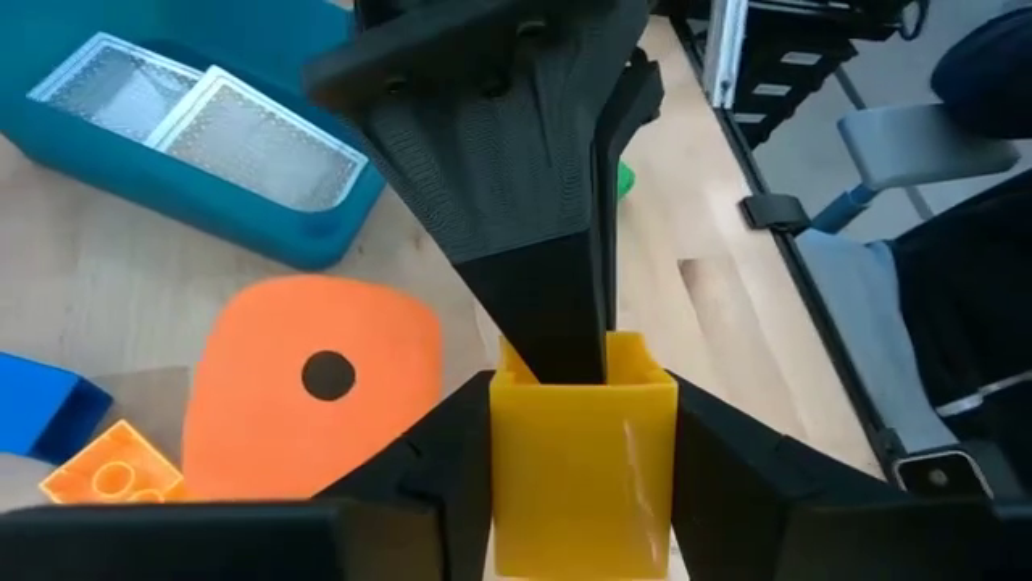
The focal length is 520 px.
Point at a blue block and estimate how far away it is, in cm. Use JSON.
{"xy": [34, 402], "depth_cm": 18.9}
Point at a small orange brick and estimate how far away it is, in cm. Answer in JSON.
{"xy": [110, 473], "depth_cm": 19.5}
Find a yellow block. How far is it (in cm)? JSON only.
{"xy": [582, 460], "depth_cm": 8.8}
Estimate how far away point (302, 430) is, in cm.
16.7
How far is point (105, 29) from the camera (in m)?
0.279
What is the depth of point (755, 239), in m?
0.375
